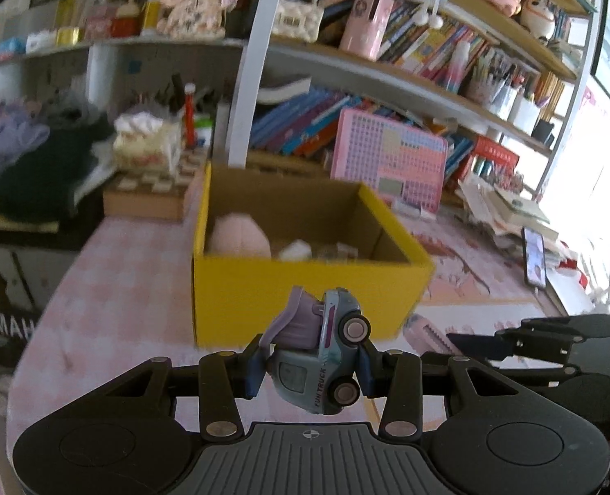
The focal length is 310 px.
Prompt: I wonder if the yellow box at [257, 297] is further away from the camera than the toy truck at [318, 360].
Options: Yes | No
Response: Yes

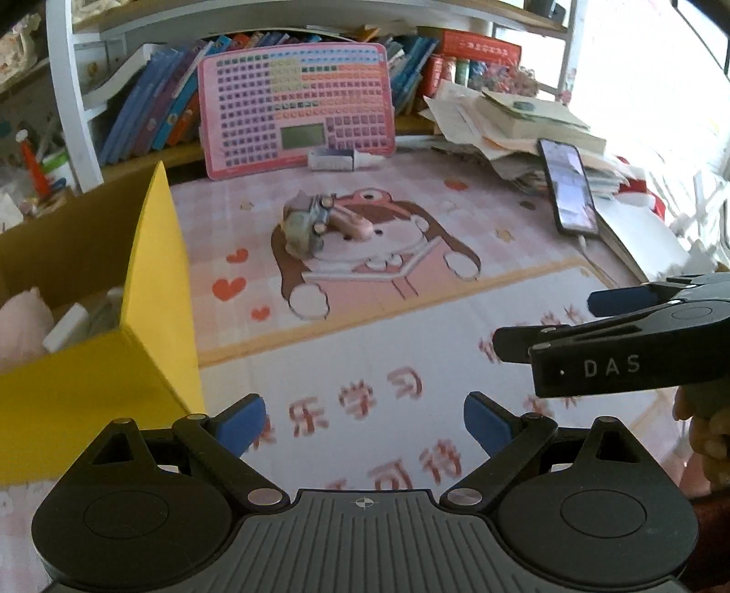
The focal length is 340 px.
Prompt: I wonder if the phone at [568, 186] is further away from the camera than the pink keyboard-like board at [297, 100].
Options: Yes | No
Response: No

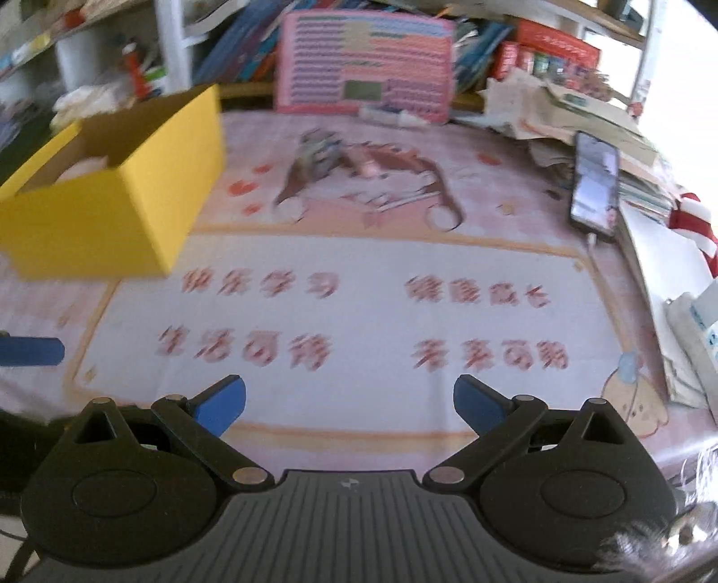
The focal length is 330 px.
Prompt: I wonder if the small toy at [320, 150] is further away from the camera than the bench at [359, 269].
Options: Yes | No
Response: Yes

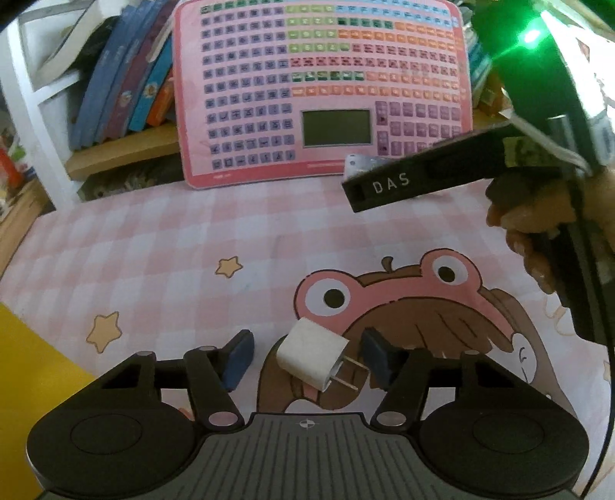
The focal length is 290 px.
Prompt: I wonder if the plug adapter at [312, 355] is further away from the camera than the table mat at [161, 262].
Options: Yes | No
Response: No

